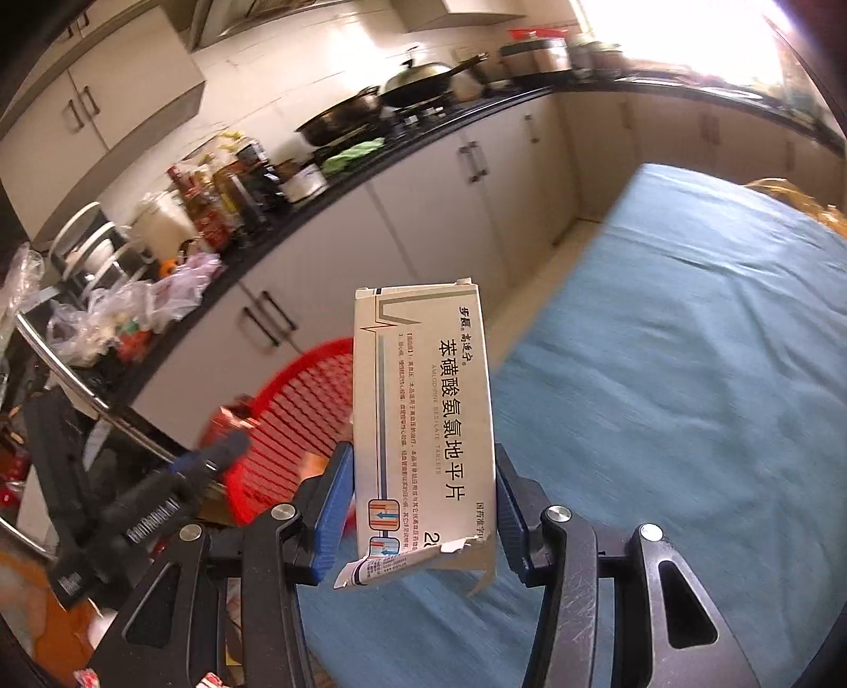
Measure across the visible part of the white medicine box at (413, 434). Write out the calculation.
Physical size ≈ 4.9 cm
Edges: (352, 434), (493, 434)
Size in the image = 493 - 352 = 141 px
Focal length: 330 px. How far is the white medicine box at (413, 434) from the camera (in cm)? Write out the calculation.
Depth = focal length × physical size / size in the image = 330 × 4.9 / 141 = 11.5 cm
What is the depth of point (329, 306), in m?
0.785
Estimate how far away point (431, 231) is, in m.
0.901
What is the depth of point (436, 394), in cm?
11.2
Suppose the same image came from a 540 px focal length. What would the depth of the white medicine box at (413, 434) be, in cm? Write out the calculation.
Depth = focal length × physical size / size in the image = 540 × 4.9 / 141 = 18.8 cm
